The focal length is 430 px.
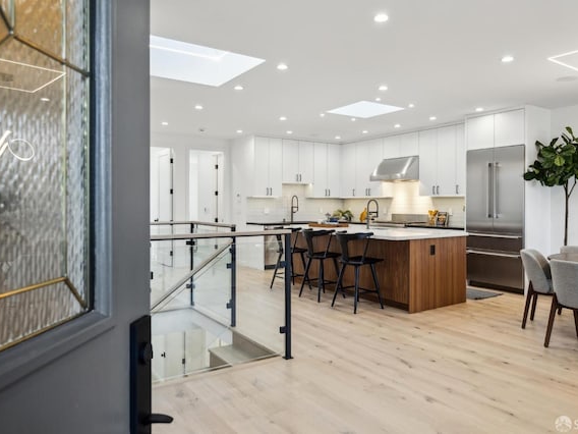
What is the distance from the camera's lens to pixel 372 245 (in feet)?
18.1

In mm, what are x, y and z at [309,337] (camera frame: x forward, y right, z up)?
(4071, 197, -1135)

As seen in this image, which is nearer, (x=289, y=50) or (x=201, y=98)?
(x=289, y=50)

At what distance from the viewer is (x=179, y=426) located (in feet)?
8.07

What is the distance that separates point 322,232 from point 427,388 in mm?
2910

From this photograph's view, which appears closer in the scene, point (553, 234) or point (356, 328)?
point (356, 328)

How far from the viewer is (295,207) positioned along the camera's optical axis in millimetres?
9522

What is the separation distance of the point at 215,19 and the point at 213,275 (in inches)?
85.6

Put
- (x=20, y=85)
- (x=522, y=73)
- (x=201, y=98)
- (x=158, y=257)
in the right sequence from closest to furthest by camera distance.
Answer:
(x=20, y=85) → (x=158, y=257) → (x=522, y=73) → (x=201, y=98)

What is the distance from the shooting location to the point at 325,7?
10.3 ft

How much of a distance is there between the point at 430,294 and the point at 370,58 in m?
2.80

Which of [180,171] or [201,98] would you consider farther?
[180,171]

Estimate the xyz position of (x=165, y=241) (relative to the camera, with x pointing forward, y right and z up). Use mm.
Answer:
(3510, -995, -201)

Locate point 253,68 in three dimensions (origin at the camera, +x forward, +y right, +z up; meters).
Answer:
(4.52, -0.37, 1.54)

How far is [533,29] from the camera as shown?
3.46 meters

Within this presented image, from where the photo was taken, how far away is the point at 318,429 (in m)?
2.41

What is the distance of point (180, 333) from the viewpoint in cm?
416

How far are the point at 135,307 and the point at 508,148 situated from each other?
661 cm

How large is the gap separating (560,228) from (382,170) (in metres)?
3.20

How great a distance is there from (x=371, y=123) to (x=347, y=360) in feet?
16.2

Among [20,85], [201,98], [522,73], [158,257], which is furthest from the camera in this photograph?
[201,98]

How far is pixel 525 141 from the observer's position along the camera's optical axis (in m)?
6.05

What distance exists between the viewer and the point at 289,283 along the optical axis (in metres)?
3.59
